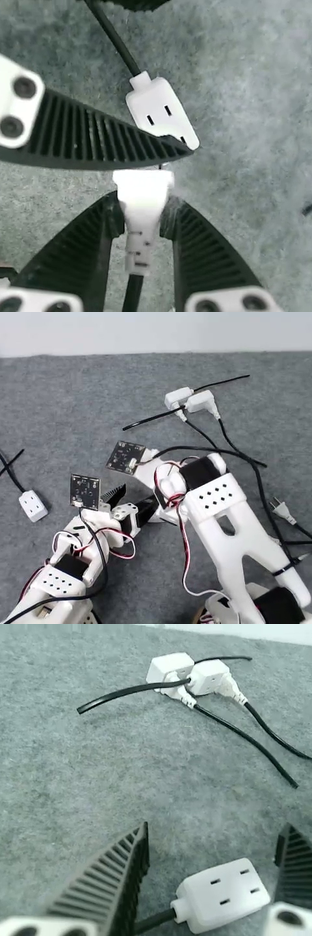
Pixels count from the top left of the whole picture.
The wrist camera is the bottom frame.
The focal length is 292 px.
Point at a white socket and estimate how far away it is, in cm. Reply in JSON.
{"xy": [221, 893], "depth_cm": 16.8}
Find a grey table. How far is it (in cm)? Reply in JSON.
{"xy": [70, 754], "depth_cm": 22.8}
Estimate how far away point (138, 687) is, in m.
0.245
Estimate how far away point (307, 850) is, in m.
0.105
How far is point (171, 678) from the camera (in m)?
0.292
